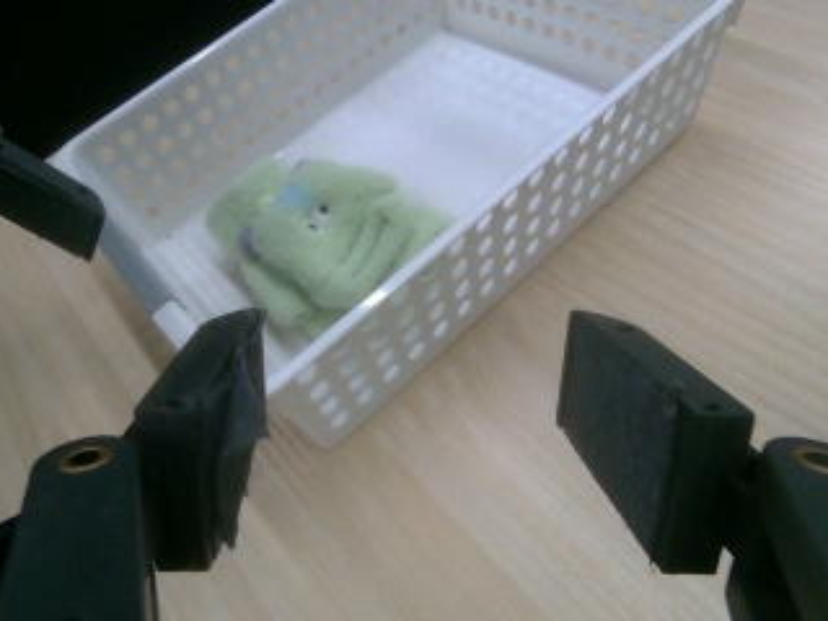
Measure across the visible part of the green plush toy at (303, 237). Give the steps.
True span ≈ 8.4 cm
Edges: (249, 284), (376, 174)
Span in the image = √((376 - 249)² + (284 - 174)²) = 168 px
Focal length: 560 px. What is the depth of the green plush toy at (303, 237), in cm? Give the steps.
Distance = focal length × true span / span in the image = 560 × 8.4 / 168 = 28.0 cm
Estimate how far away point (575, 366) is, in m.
0.100
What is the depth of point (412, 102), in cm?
36.9
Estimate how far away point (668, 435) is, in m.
0.072
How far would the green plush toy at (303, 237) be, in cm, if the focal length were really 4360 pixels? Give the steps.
Distance = focal length × true span / span in the image = 4360 × 8.4 / 168 = 218.0 cm
